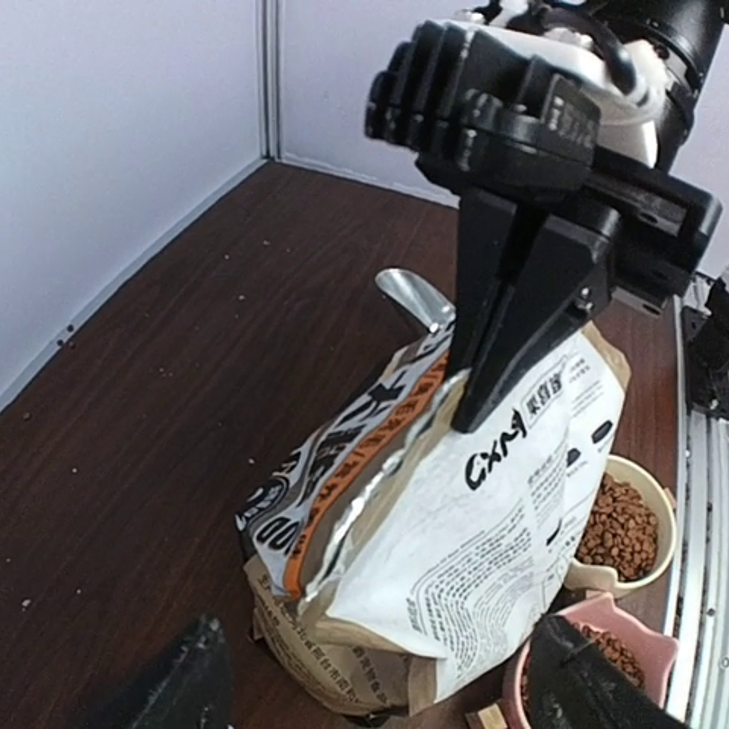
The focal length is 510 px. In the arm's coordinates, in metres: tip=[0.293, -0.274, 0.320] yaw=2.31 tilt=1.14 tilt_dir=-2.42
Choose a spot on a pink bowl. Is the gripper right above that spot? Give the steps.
Pink bowl: pixel (653, 649)
Going straight down, the gripper lands at: (358, 720)
Error right in the image ≈ 0.222 m
Error up in the image ≈ 0.032 m
Image right, in the arm's axes = (cos(yaw), sin(yaw)) = (cos(2.31), sin(2.31)) = (-0.674, 0.739)
Image up, in the arm's axes = (-sin(yaw), cos(yaw)) = (-0.739, -0.674)
Move = error right × image right + error up × image up = 0.222 × (-0.674, 0.739) + 0.032 × (-0.739, -0.674) = (-0.173, 0.142) m
Target = tip + move = (0.293, -0.274) + (-0.173, 0.142) = (0.120, -0.132) m
Distance to move = √((-0.173)² + 0.142²) = 0.224 m
Lined up (within 0.02 m)? 0.224 ≥ 0.02, so no
